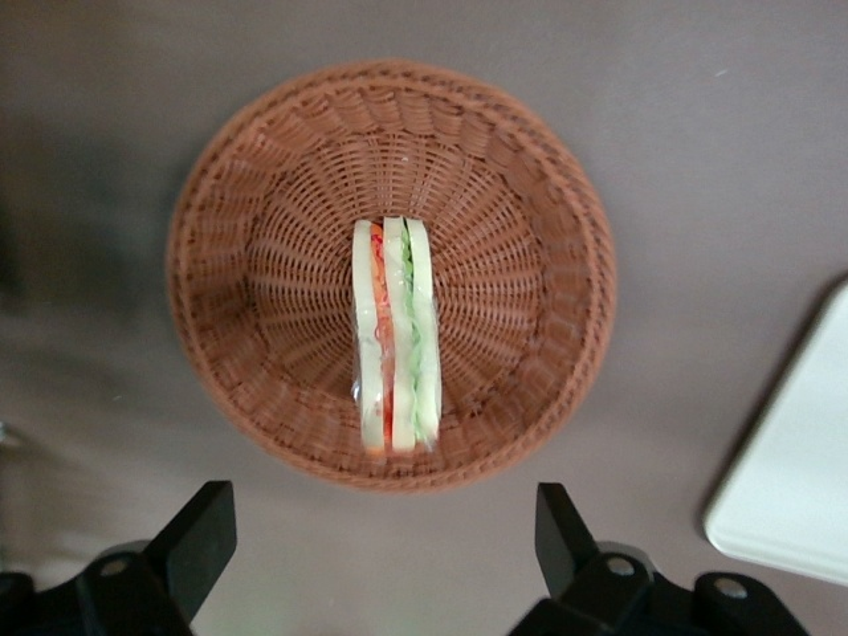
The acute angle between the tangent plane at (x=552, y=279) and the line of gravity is 26°.
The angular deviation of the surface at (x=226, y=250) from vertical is 29°.
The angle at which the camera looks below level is 70°.
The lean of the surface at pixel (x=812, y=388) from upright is 90°.
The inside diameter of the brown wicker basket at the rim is 10.8 inches.
